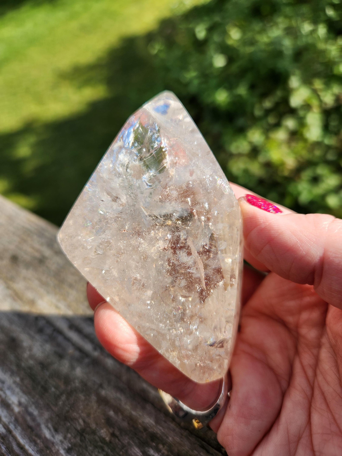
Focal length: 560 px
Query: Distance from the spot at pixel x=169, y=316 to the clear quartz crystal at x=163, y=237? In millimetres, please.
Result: Looks like 21 millimetres.
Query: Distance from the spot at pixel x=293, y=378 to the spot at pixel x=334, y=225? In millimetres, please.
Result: Looks like 45 millimetres.
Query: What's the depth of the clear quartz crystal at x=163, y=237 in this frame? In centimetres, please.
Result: Looks like 14.9 centimetres.
